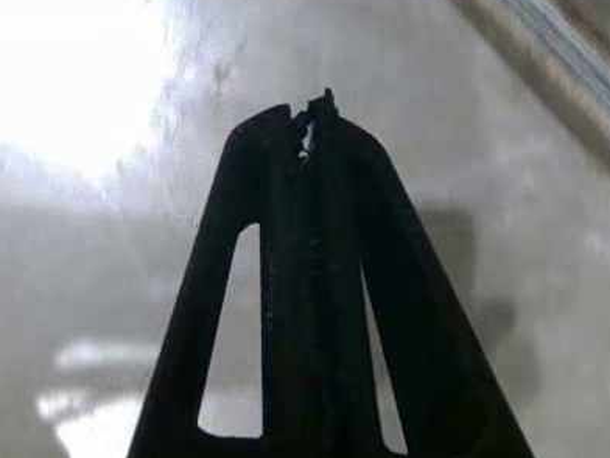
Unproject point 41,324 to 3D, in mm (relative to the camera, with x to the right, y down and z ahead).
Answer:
(-153, 55, 569)

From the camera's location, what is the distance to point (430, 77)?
58.9 cm

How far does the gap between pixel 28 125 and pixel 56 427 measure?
0.175 meters

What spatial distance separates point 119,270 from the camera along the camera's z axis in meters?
0.572

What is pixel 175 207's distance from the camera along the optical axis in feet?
1.878

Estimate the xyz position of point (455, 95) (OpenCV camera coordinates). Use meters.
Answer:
(0.085, -0.078, 0.591)

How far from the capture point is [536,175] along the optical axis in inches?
23.55

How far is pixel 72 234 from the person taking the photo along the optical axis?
0.569 m

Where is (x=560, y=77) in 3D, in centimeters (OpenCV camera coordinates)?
(13.8, -8.4, 56.2)

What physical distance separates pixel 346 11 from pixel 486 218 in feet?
0.475

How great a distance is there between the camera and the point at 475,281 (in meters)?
0.596

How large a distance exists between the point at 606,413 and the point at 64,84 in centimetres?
36.7

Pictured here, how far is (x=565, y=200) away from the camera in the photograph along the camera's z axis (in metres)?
0.600

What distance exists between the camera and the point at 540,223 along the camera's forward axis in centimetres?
59.9

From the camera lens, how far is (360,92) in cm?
58.5

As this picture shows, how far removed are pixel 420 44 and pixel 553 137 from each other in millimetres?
94

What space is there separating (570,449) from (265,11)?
1.013 ft
